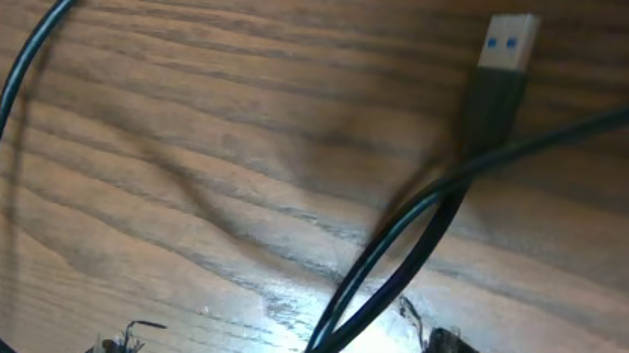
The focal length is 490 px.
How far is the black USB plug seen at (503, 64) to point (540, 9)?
0.015 metres
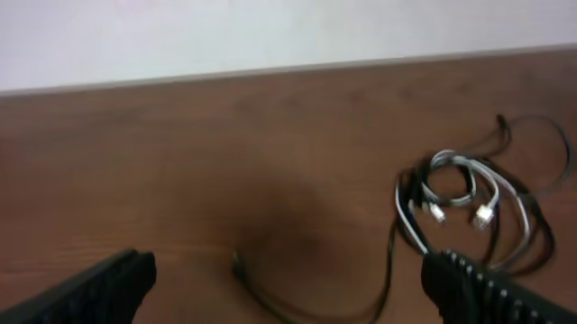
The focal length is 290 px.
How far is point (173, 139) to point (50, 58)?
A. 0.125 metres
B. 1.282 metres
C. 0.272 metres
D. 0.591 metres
C. 0.272 metres
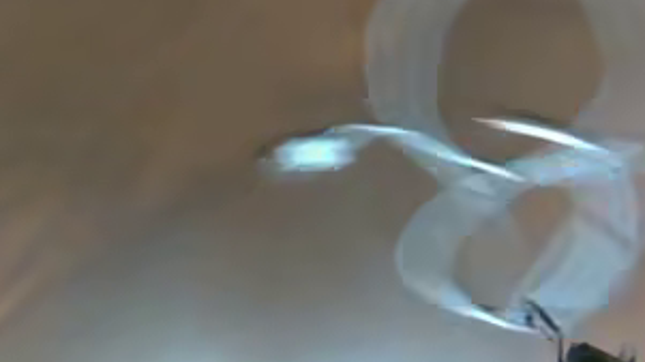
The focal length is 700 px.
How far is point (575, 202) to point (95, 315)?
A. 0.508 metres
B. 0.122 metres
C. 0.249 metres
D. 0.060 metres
C. 0.249 metres
